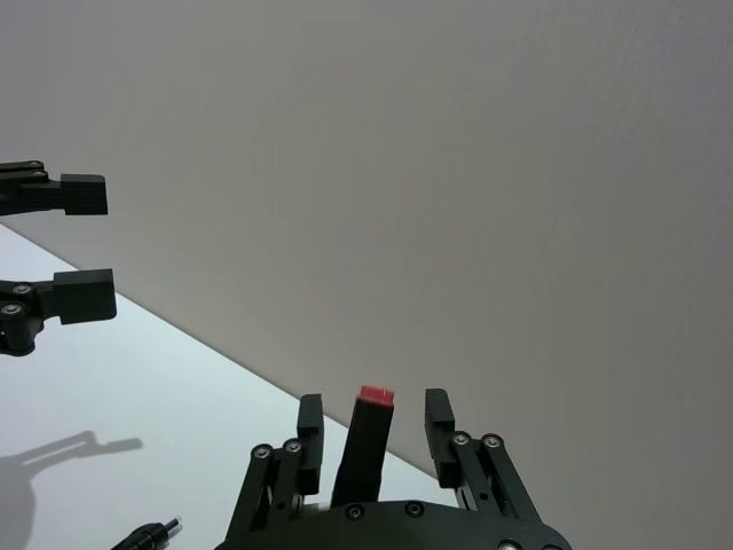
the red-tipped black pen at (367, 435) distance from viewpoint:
6 in
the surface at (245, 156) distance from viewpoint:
15 in
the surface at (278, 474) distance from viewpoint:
5 in
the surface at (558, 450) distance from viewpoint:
12 in
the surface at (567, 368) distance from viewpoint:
11 in
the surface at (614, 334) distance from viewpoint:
10 in
